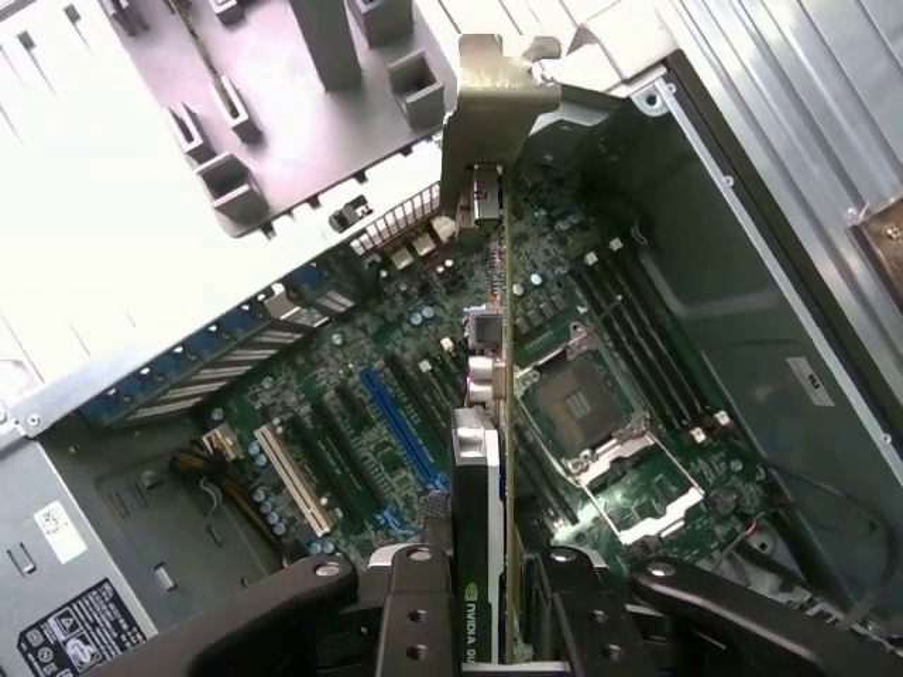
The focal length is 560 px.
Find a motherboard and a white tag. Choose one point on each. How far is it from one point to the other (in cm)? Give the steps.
Motherboard: pixel (333, 433), depth ≈ 38.8 cm
White tag: pixel (51, 518), depth ≈ 24.6 cm
Offset across the image ≈ 9.9 cm
Depth offset = 38.8 - 24.6 = 14.2 cm
Distance = √(offset across the image² + depth offset²) = √(9.9² + 14.2²) = 17.3 cm
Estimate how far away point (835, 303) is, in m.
0.249
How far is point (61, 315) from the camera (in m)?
0.406
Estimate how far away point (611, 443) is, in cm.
38.9
